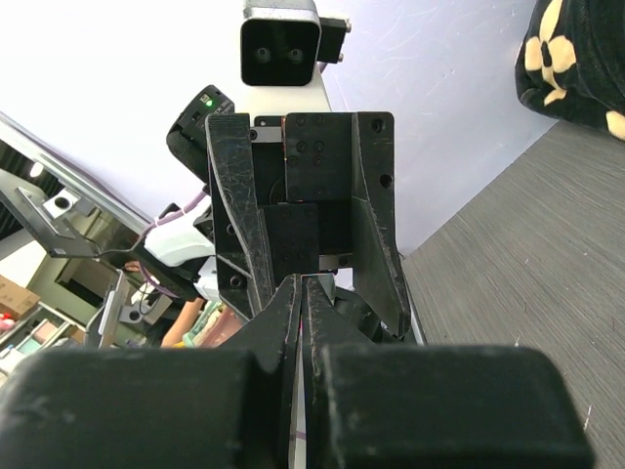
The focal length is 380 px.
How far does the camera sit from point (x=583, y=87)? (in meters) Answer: 0.451 m or so.
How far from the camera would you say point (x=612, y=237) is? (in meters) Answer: Estimated at 0.399 m.
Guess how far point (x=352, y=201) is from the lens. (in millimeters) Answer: 208 mm, roughly.
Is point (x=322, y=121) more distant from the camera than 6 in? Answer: Yes
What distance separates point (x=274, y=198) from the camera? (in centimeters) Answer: 20.0 cm from the camera.
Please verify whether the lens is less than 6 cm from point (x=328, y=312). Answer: No
